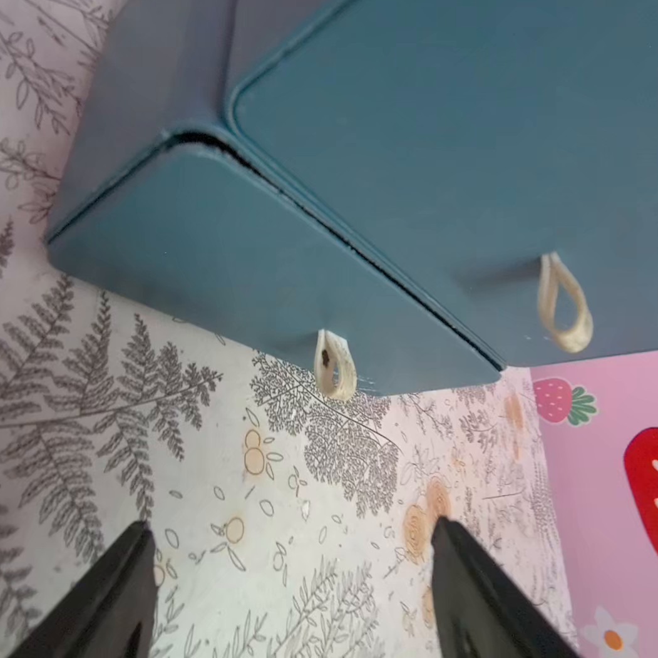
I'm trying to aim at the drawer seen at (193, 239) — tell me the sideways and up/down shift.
left: 1.0 inches, up: 2.1 inches

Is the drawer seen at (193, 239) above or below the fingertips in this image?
above

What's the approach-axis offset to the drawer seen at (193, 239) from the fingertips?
1.4 inches

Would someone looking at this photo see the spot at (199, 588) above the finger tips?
no

